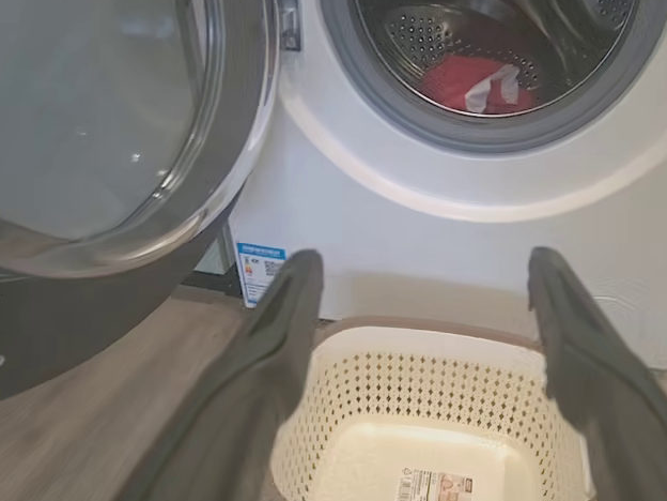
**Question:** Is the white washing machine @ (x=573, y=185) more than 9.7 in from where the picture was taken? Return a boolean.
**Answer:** True

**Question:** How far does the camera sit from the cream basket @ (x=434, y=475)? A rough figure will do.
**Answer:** 24 in.

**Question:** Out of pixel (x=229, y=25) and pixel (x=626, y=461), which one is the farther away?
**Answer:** Pixel (x=229, y=25).

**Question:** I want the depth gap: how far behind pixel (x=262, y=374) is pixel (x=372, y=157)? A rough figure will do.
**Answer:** 21 in.

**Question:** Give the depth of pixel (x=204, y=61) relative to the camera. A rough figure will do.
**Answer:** 17 in.

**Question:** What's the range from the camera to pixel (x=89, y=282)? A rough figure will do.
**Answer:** 17 in.

